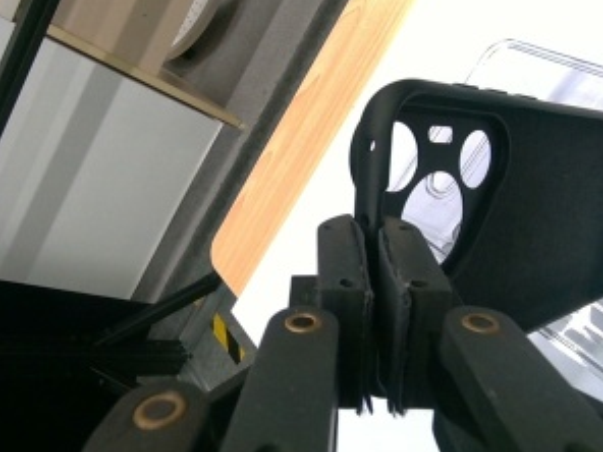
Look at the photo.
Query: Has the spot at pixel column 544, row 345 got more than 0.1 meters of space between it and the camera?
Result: yes
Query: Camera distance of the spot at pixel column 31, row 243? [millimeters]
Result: 1298 millimeters
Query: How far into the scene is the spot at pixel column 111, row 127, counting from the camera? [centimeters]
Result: 126.1 centimeters
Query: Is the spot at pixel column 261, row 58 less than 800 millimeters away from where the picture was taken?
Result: no
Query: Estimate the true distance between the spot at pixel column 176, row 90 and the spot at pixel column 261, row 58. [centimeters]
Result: 34.9 centimeters
